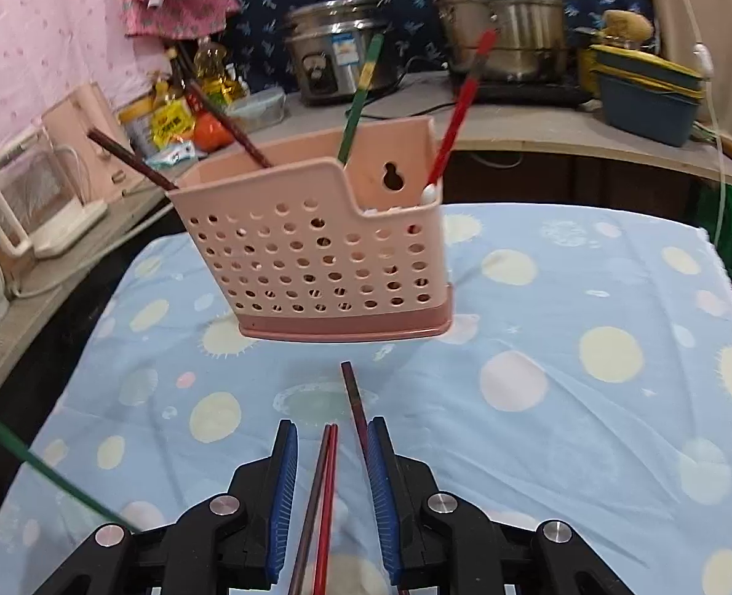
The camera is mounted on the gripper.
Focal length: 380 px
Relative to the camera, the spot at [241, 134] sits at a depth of 259 millimeters.
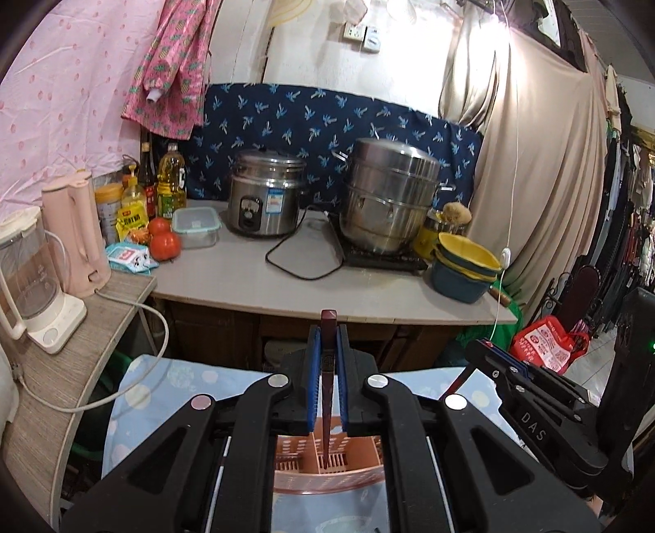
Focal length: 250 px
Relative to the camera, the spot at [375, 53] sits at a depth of 790 millimeters.
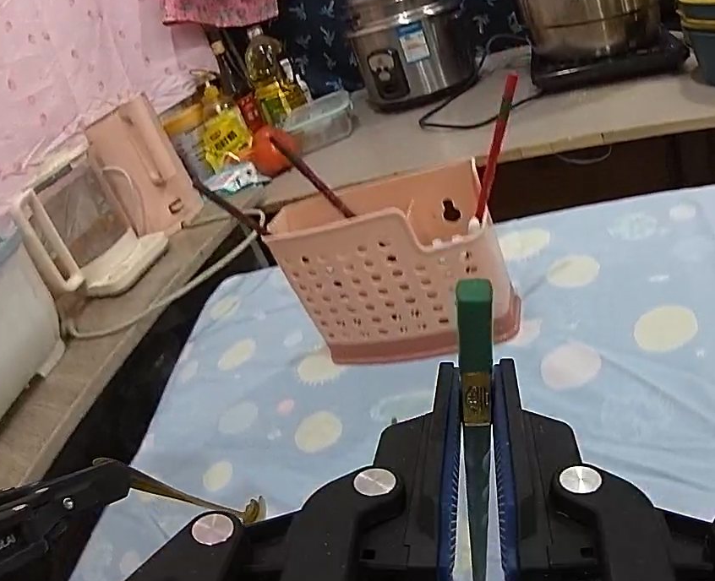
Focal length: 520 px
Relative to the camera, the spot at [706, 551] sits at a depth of 55 millimeters.
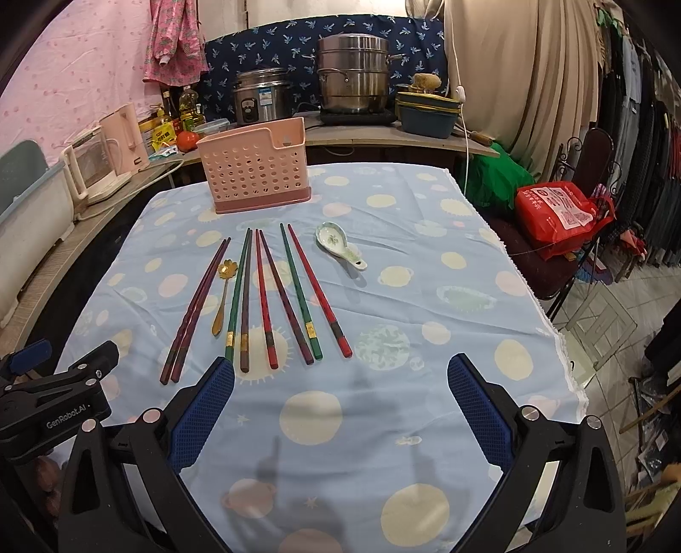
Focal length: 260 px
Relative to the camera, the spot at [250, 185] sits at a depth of 415 millimeters.
